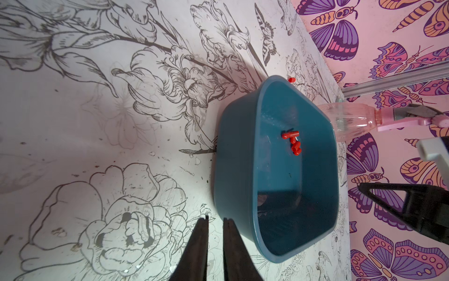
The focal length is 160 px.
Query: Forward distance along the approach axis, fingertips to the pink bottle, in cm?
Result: 23.1 centimetres.
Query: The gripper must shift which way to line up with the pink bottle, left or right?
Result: Right.
